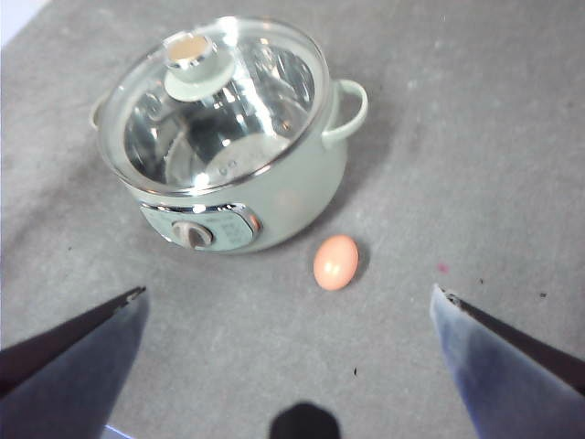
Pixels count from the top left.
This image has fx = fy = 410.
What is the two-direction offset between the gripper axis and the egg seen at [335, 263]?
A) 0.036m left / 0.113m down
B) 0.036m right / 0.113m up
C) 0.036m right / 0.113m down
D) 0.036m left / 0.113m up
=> C
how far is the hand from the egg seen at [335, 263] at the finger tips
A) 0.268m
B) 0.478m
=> A
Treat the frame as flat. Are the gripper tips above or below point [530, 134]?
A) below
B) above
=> A
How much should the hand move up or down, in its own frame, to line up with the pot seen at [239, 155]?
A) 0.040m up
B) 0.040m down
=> B
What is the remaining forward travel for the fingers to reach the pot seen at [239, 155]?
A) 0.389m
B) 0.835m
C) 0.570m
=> A
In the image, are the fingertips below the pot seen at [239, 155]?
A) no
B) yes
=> B
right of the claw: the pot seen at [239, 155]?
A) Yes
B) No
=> B
